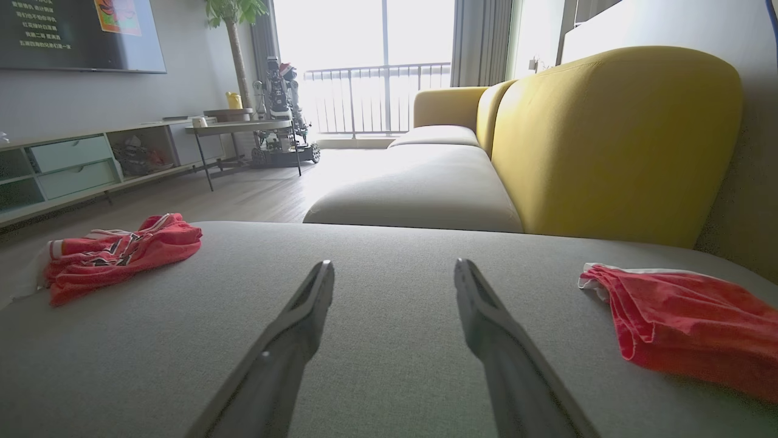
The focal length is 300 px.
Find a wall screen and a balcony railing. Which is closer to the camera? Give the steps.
Wall screen: pixel (79, 33), depth ≈ 180.5 cm
Balcony railing: pixel (376, 92), depth ≈ 365.4 cm
Compare the depths: 180.5 < 365.4
Closer to the camera: wall screen
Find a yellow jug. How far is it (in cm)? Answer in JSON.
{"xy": [234, 100], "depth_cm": 281.8}
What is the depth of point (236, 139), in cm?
284.7
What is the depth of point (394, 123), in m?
3.754
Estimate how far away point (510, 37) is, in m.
2.962
